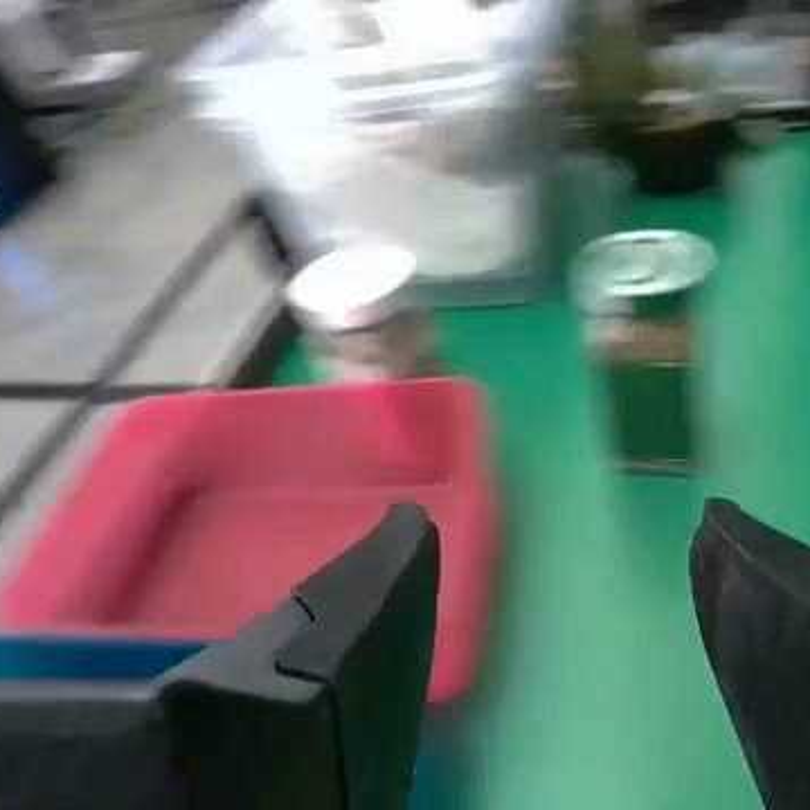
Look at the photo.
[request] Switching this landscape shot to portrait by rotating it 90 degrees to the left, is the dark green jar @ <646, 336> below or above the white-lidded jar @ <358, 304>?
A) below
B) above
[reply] B)
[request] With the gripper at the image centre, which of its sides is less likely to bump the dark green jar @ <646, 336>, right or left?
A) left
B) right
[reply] A)
